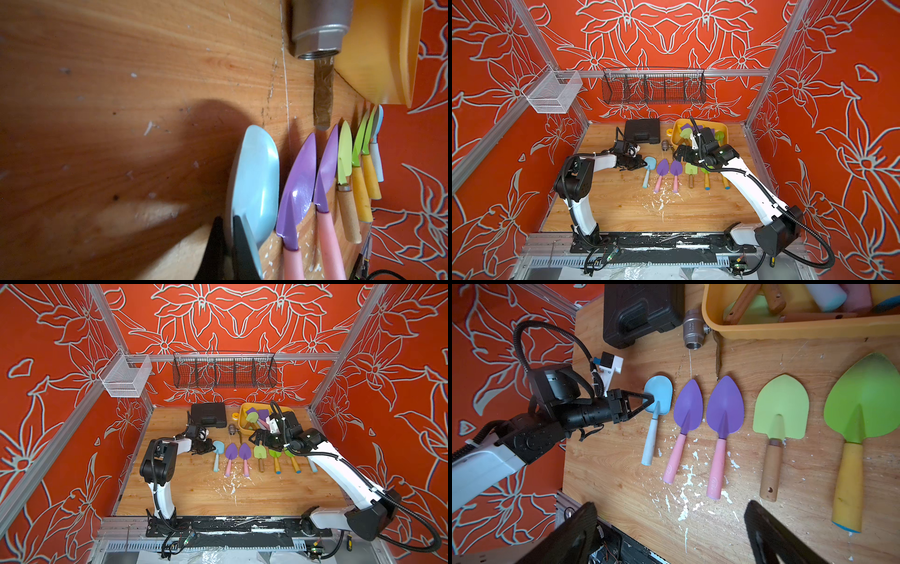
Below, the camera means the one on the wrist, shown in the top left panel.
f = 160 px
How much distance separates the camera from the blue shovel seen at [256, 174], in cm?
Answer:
Somewhere near 12.0 centimeters.
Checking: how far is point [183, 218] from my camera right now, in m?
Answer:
Looks like 0.091 meters.
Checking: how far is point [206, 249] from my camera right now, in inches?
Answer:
That's 2.7 inches.
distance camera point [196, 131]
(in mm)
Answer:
I'd estimate 92 millimeters.
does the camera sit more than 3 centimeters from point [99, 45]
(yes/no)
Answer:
yes
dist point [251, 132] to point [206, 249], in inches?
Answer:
About 2.7 inches apart.
